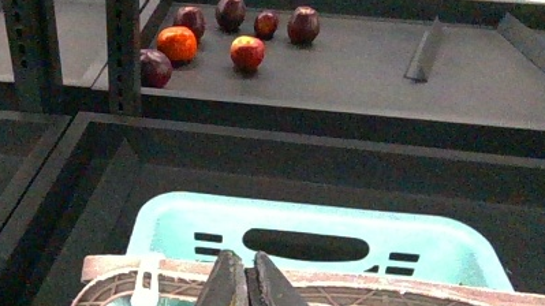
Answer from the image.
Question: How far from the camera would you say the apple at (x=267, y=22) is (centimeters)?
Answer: 133.3 cm

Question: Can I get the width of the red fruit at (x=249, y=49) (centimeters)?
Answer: 7.3 cm

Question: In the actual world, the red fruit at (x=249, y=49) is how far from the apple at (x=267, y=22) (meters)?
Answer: 0.208 m

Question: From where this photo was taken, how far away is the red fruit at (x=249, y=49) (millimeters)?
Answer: 1161 mm

